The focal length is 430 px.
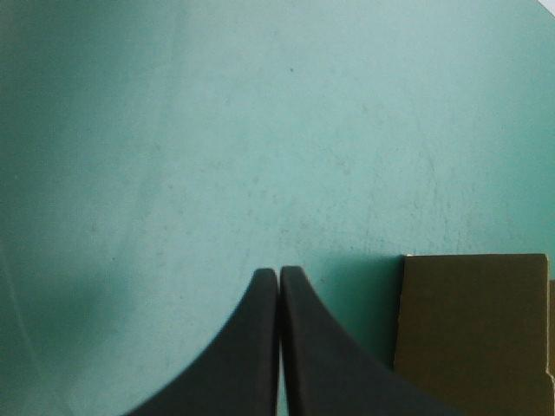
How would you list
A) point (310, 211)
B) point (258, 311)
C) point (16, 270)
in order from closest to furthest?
point (258, 311)
point (16, 270)
point (310, 211)

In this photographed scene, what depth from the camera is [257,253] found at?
263 mm

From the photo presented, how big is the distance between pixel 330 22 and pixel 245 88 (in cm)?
10.3

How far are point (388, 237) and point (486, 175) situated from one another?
0.147 meters

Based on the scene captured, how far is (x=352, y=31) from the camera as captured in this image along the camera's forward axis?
0.344 meters

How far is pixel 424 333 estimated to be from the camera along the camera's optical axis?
0.290 m

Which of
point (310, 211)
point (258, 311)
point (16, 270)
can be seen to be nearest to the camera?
point (258, 311)

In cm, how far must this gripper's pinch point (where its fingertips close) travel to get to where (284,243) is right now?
15.5

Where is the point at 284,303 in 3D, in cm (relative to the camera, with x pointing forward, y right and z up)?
(9.7, 0.2, -2.6)

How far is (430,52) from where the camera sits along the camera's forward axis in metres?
0.394

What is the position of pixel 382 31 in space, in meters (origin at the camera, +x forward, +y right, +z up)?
(0.364, 0.092, 0.131)

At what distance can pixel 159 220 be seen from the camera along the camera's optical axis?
0.771 ft

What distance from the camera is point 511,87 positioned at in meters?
0.458

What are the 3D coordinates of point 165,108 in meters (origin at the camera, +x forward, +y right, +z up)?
(0.248, -0.063, 0.045)

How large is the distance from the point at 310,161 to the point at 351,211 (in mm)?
48

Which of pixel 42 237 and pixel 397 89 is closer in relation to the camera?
pixel 42 237

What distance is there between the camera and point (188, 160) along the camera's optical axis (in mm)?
250

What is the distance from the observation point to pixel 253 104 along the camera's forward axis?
0.924 feet

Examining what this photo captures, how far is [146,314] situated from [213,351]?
160 mm

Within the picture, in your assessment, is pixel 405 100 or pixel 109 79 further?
pixel 405 100

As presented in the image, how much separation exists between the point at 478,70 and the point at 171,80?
0.322 meters

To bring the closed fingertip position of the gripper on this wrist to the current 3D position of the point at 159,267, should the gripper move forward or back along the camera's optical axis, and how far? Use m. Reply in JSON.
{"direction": "forward", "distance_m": 0.111}

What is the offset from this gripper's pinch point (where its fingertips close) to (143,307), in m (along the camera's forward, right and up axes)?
(0.103, -0.069, -0.031)

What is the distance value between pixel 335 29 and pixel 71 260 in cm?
24.9

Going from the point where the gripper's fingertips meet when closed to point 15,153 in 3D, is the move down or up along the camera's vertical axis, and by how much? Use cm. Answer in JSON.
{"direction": "up", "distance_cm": 4.7}

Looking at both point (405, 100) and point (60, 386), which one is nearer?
point (60, 386)

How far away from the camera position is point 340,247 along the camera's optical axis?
0.978ft
